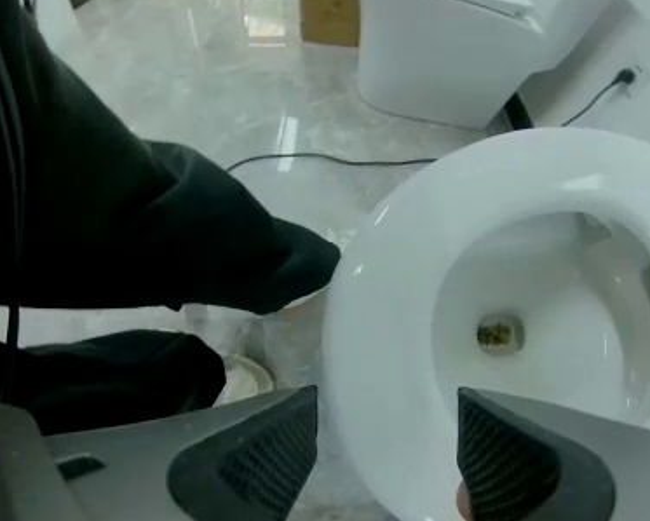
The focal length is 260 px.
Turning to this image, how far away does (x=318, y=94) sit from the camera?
2.520ft

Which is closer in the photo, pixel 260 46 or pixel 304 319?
pixel 304 319

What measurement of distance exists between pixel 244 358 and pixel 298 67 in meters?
0.913

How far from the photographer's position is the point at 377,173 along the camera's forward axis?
26.56 inches

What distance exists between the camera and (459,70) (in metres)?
0.536

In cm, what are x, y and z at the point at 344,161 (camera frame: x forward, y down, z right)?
(68.1, -26.5, 4.5)

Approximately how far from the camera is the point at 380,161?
689 mm

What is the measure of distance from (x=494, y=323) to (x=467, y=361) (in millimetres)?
92

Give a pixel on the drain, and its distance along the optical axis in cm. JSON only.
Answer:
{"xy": [497, 335], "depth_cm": 38.2}

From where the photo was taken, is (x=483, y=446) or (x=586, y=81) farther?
(x=586, y=81)

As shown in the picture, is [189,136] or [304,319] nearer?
[304,319]

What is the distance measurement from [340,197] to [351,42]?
2.303 ft

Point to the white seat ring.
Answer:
[399, 347]

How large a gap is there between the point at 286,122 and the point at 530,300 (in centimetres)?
74.7

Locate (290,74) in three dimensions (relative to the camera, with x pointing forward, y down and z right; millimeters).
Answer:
(801, -624, -141)

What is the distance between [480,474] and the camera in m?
0.064

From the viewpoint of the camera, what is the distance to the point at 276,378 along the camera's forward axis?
0.510 metres

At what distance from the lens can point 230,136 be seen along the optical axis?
69.8 cm

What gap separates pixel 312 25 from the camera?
79.7cm
